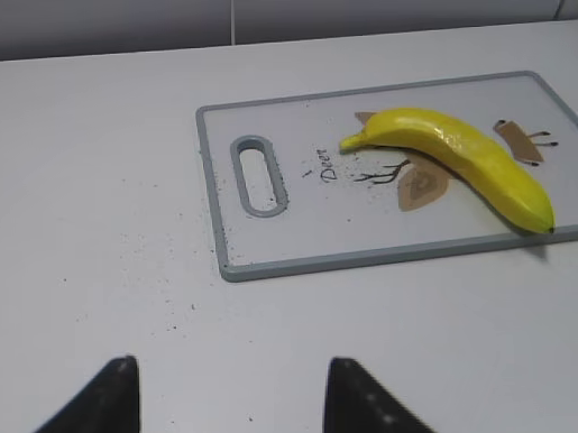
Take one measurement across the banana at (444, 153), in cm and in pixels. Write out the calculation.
Real size ≈ 16.4 cm
Edges: (368, 121), (549, 199)
Size in pixels = √((549 − 368)² + (199 − 121)²) = 197 px
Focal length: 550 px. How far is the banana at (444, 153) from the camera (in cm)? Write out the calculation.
Depth = focal length × real size / size in pixels = 550 × 16.4 / 197 = 45.8 cm
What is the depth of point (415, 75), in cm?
60.3
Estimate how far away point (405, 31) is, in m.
0.710
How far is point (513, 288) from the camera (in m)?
0.416
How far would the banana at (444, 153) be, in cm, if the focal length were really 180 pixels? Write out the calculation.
Depth = focal length × real size / size in pixels = 180 × 16.4 / 197 = 15.0 cm
